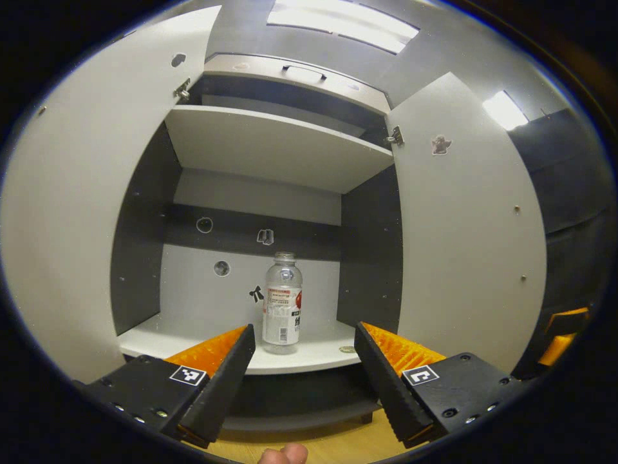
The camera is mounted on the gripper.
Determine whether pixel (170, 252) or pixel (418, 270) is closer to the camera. Pixel (418, 270).
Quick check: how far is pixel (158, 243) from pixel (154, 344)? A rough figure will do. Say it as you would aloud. Ten inches.
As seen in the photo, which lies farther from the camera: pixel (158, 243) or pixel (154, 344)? Pixel (158, 243).
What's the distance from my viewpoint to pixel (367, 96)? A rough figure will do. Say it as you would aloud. Sixteen inches.
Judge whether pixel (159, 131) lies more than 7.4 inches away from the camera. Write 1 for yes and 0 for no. 1
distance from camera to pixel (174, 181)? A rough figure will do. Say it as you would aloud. Sixteen inches.
